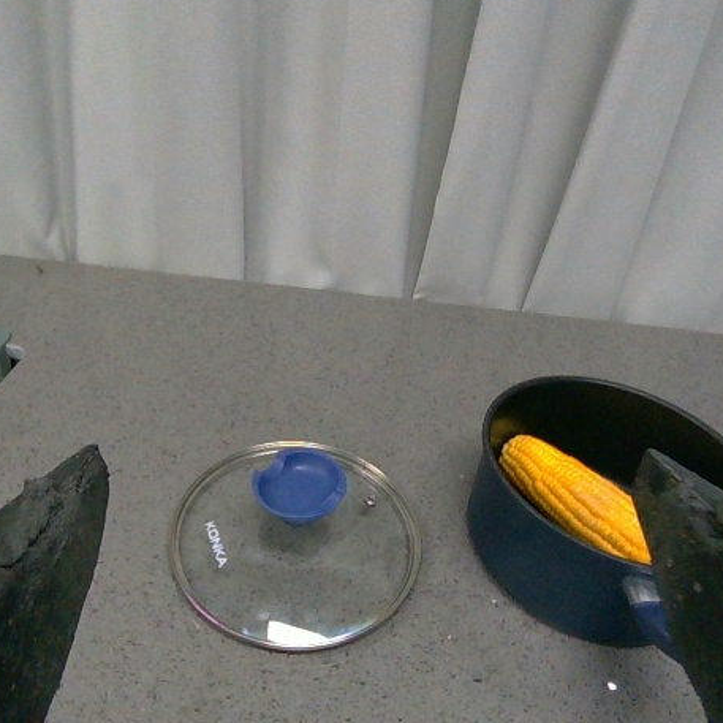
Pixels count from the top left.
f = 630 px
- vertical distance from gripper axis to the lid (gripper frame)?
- 10.1 in down.
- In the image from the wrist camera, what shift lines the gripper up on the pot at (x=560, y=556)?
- 5.2 in right; 8.1 in down.
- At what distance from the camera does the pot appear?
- Roughly 13.8 in.
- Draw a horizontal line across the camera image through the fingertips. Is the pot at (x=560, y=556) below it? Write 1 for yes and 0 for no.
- 1.
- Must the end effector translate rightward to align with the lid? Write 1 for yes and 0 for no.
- 0
